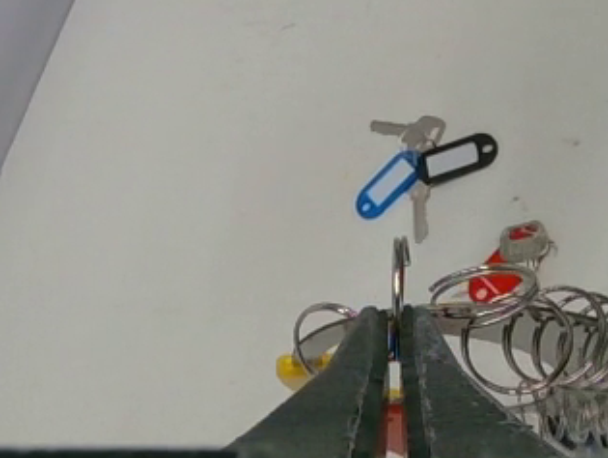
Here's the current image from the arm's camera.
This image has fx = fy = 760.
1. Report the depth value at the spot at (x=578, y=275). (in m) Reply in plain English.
I'd estimate 0.353 meters.
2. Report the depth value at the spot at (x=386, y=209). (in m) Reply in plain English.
I'd estimate 0.437 meters.
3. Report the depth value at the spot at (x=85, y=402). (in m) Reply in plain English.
I'd estimate 0.513 meters.
